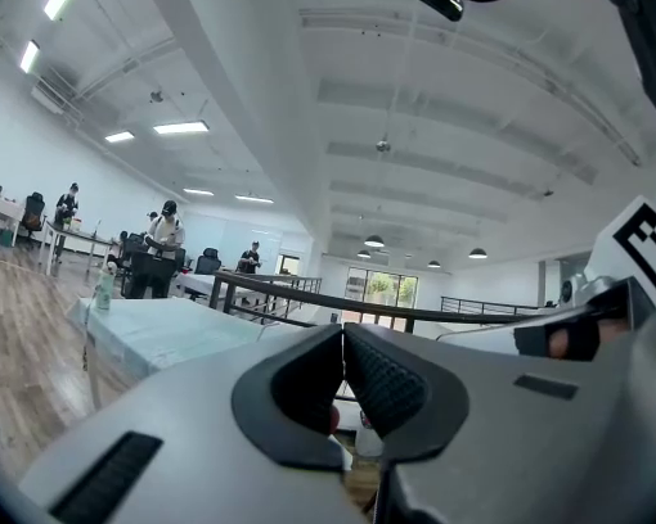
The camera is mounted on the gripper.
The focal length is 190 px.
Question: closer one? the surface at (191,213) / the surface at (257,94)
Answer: the surface at (257,94)

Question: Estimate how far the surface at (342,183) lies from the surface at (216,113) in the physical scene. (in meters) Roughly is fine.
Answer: 3.4 metres

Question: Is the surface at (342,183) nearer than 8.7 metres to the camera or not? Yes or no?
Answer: yes

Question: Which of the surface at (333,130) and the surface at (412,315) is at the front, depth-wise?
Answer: the surface at (412,315)

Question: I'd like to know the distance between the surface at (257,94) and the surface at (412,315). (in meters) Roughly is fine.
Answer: 2.0 metres

